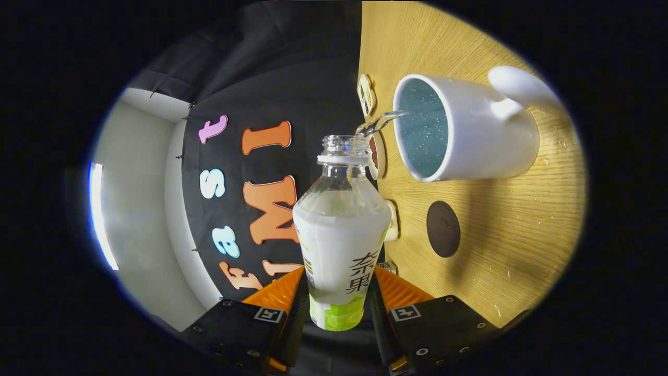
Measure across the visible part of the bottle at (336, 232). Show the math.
True size ≈ 5.2 cm
Edge pixels: (299, 239), (389, 223)
Size in pixels = √((389 - 299)² + (239 - 223)²) = 91 px
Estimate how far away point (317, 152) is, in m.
0.746
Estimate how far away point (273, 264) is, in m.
0.799
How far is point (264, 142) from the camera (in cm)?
77.4
